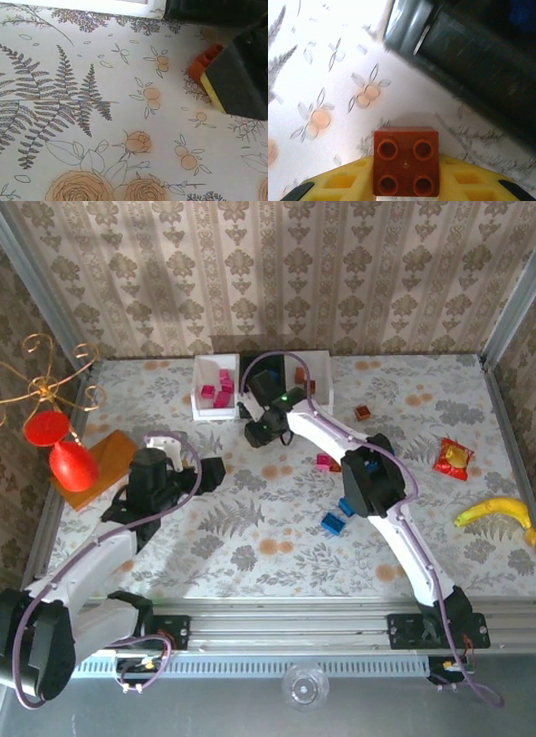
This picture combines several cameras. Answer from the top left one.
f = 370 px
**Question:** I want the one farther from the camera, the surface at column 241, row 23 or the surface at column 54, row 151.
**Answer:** the surface at column 241, row 23

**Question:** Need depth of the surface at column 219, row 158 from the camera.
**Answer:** 27.4 centimetres

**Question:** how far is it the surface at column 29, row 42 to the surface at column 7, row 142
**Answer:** 8.1 centimetres

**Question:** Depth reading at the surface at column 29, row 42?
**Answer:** 29.0 centimetres

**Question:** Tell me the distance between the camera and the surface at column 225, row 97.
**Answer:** 26.0 centimetres

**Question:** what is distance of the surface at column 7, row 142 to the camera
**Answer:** 24.4 centimetres

